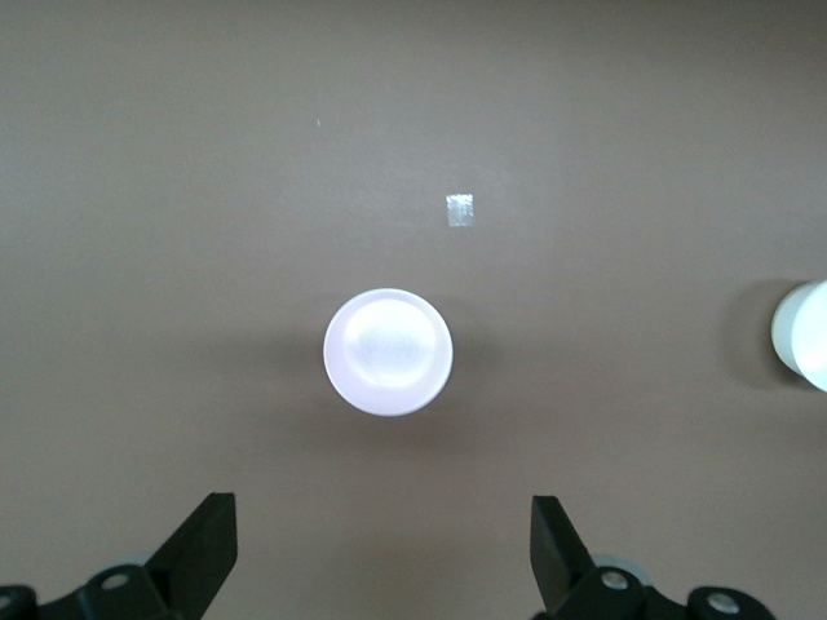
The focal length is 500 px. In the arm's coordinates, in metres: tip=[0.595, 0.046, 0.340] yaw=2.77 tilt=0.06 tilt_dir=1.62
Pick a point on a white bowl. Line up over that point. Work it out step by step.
White bowl: at (389, 349)
Where the gripper would land: (398, 327)
Offset right in the image ≈ -0.010 m
Offset up in the image ≈ -0.022 m
Image right, in the arm's axes = (cos(yaw), sin(yaw)) = (cos(2.77), sin(2.77)) = (-0.932, 0.363)
Image up, in the arm's axes = (-sin(yaw), cos(yaw)) = (-0.363, -0.932)
Move = offset right × image right + offset up × image up = -0.010 × (-0.932, 0.363) + (-0.022) × (-0.363, -0.932) = (0.017, 0.017) m
Goal = tip + move = (0.595, 0.046) + (0.017, 0.017) = (0.612, 0.063) m
Distance to move = √(0.017² + 0.017²) = 0.024 m
Lined up before moving (within 0.02 m)? 0.024 ≥ 0.02, so no
